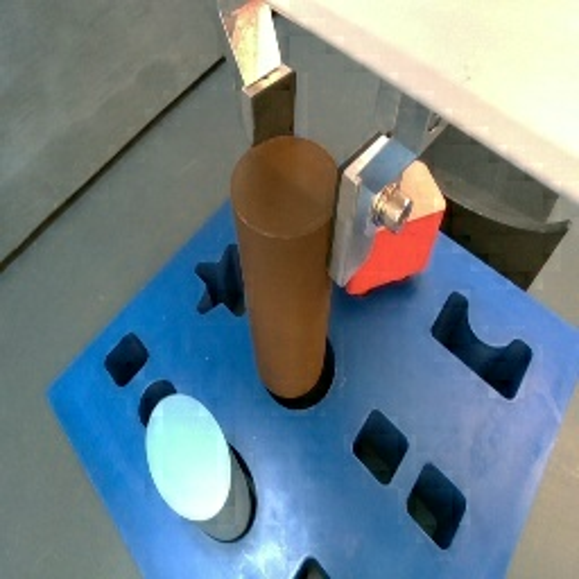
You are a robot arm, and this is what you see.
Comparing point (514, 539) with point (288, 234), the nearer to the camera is point (288, 234).
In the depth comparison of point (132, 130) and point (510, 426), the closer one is point (510, 426).
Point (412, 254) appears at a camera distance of 20.2cm.
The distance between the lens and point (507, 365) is 21.7cm.
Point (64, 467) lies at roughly 24.1cm from the camera.
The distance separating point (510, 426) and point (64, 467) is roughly 27.8cm.
